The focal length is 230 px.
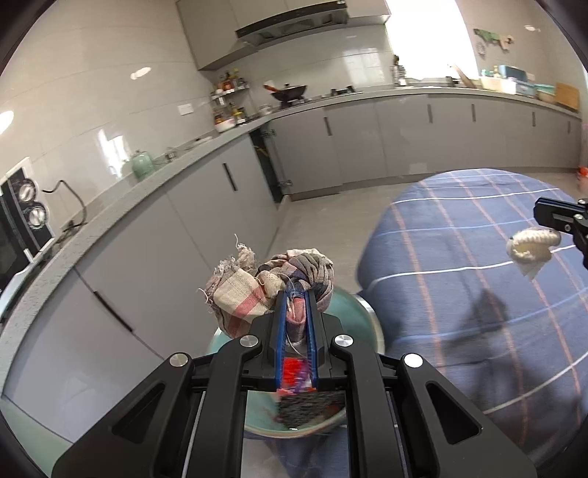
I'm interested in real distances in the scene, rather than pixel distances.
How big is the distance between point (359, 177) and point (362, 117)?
1.655 feet

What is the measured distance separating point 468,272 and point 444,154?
176.9 cm

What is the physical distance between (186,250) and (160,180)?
0.25 metres

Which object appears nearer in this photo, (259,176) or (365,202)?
(259,176)

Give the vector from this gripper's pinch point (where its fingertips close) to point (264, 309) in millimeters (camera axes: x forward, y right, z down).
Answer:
(0, -18, 6)

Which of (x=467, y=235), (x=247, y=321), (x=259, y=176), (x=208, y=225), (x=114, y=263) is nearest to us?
(x=247, y=321)

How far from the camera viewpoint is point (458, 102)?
1.16 meters

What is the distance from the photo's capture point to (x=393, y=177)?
171.4cm

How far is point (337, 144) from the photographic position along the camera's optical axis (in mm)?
1629

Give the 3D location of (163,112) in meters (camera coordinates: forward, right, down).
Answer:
(1.223, -0.934, -0.921)

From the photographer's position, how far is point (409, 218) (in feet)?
1.15

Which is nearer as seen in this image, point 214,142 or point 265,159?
point 214,142

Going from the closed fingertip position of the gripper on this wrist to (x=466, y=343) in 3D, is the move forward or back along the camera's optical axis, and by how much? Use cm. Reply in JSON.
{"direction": "forward", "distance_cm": 2.8}

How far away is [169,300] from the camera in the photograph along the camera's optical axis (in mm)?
608

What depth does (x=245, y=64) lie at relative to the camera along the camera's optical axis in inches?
67.97

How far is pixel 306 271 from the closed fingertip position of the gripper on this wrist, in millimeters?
19

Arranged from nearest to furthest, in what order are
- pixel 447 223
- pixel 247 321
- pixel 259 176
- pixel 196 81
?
pixel 247 321 → pixel 447 223 → pixel 259 176 → pixel 196 81

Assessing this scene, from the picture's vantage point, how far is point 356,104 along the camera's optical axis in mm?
1403

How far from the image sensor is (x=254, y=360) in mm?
73

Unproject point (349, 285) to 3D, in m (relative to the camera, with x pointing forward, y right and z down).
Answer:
(1.074, 0.267, 0.212)

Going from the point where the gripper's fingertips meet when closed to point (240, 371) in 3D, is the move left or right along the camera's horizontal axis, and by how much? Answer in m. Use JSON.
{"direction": "left", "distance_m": 0.017}

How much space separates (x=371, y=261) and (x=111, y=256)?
1.905ft

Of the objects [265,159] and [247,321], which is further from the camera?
[265,159]

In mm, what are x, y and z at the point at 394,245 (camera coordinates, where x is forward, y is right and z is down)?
(311, 147, 5)

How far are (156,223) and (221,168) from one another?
0.47m

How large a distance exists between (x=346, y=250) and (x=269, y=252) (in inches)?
18.43

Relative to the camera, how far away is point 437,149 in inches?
57.63
